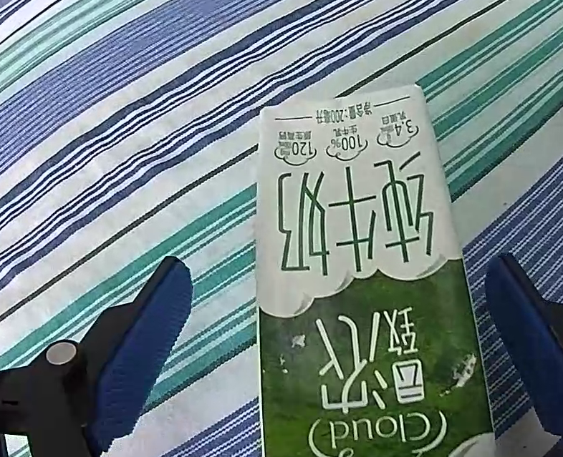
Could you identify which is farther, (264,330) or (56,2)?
(56,2)

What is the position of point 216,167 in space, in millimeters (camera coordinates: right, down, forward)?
(-25, -22, 163)

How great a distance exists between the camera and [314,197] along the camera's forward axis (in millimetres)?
107

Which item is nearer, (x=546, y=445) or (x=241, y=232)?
(x=546, y=445)

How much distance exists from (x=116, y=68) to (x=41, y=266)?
105mm

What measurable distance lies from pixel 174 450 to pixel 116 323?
58 millimetres

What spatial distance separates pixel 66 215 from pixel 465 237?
15.3cm

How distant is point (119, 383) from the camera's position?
0.267 ft

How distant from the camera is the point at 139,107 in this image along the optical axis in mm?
185

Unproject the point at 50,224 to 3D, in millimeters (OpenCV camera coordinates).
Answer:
(-97, 2, 167)

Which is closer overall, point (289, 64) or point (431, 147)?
point (431, 147)

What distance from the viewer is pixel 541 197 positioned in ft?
0.43

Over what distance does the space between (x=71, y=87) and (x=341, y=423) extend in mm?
203

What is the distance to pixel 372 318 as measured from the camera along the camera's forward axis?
9.1 cm

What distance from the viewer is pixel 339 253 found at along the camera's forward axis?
0.10m

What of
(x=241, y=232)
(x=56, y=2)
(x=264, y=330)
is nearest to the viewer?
(x=264, y=330)

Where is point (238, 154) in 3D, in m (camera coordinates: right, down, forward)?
(-0.016, -0.027, 0.164)

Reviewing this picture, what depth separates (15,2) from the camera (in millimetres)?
263

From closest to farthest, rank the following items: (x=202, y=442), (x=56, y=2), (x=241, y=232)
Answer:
1. (x=202, y=442)
2. (x=241, y=232)
3. (x=56, y=2)

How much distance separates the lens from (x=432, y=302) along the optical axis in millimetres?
88

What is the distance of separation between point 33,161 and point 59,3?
0.14m

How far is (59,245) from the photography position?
0.533 ft

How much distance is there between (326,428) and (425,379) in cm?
2.2
